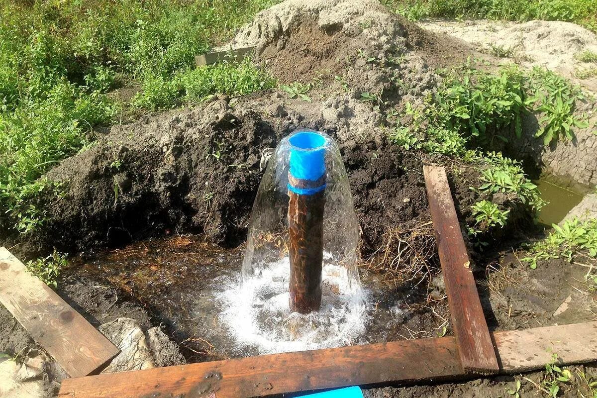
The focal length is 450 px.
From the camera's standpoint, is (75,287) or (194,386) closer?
(194,386)

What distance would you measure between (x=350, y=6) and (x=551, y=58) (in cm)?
252

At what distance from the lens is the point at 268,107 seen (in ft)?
13.8

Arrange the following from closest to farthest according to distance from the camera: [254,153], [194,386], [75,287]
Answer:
[194,386] → [75,287] → [254,153]

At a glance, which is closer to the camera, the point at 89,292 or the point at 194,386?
the point at 194,386

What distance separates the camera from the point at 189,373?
228cm

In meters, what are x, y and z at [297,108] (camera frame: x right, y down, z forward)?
(-0.01, -0.87, 4.31)

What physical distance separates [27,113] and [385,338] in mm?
4105

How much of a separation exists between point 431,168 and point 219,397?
242cm

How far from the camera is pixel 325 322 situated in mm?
3096

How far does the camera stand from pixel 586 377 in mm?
2428

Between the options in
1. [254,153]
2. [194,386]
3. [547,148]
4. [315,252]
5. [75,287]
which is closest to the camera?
[194,386]

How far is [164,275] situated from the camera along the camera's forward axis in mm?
3506

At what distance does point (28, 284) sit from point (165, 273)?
95 centimetres

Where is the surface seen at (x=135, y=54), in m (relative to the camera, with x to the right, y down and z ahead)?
(-2.01, -1.77, 5.55)

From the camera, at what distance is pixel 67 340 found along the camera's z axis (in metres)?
2.52

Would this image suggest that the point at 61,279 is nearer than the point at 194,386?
No

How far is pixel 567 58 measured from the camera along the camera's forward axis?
5.43 meters

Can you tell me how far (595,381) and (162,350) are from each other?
2372 mm

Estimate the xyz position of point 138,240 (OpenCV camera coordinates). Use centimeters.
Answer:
(-135, 35, 380)

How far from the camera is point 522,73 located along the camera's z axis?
15.9 feet

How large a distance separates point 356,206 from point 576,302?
166cm

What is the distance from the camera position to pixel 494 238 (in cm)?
358
